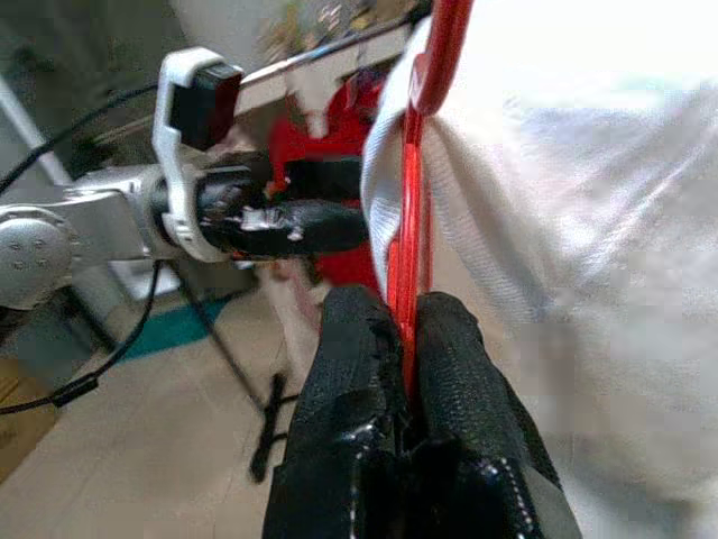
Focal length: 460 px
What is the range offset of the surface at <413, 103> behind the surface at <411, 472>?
3.0 cm
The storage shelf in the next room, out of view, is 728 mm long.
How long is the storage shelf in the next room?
The storage shelf in the next room is 728 mm long.
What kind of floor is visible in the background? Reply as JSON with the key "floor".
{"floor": "light-coloured tile"}
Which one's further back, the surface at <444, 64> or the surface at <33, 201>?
the surface at <33, 201>
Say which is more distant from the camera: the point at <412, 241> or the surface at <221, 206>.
the surface at <221, 206>
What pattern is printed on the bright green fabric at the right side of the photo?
The fabric on the right is white, not bright green, and no printed pattern is visible on it.
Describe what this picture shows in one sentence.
Black gripper fingers hold a thin red plastic object beside a piece of white fabric, while another robot arm with a black gripper reaches in from the left above a pale floor.
